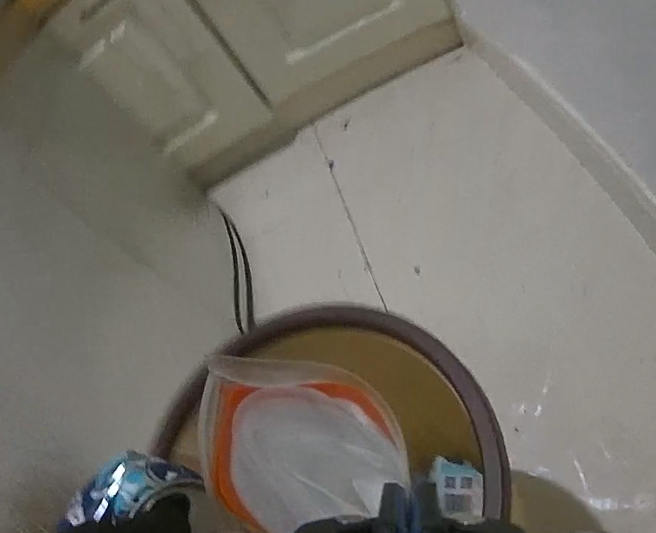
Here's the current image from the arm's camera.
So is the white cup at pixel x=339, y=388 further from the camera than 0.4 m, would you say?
This photo doesn't show any white cup.
